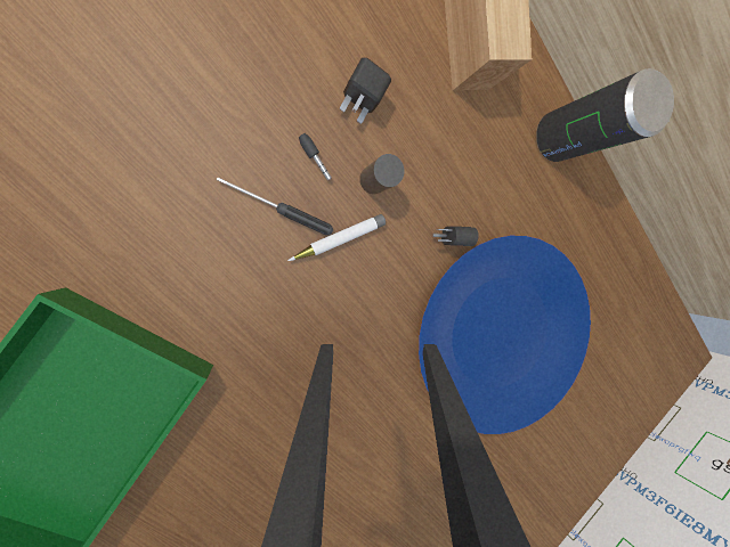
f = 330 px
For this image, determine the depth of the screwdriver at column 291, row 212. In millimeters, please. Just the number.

348

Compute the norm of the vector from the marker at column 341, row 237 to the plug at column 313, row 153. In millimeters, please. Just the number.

94

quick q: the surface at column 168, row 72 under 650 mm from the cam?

Yes.

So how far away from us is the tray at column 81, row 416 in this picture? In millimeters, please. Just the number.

322

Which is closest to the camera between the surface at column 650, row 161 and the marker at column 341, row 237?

marker at column 341, row 237

